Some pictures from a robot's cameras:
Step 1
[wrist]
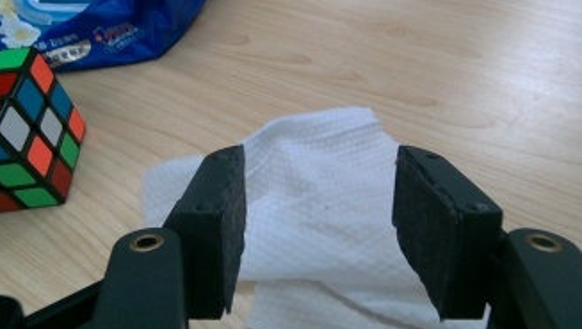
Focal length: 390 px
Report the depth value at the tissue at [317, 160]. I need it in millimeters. Approx. 202 mm.
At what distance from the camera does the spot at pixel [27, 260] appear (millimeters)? Approx. 175 mm.
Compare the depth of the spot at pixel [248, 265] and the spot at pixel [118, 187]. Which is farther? The spot at pixel [118, 187].
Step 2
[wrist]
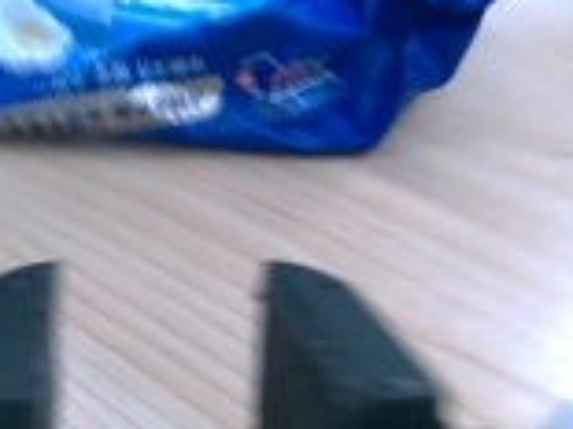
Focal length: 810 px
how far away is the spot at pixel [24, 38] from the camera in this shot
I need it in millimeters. Approx. 224 mm.
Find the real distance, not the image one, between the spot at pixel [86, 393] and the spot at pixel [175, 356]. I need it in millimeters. Approx. 21 mm.
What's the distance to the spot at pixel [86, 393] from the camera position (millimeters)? Approx. 152 mm.
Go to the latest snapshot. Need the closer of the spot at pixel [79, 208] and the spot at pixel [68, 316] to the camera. The spot at pixel [68, 316].
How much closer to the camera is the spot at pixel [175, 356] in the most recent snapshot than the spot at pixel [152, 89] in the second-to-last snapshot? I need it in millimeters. 79 mm.
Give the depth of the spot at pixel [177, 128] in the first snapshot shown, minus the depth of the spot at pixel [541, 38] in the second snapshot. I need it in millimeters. -90 mm.
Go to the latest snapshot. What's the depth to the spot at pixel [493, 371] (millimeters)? Approx. 182 mm.
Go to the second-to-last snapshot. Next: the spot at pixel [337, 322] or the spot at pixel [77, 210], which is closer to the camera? The spot at pixel [337, 322].
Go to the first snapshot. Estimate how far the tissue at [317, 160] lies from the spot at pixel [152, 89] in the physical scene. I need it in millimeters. Approx. 119 mm.
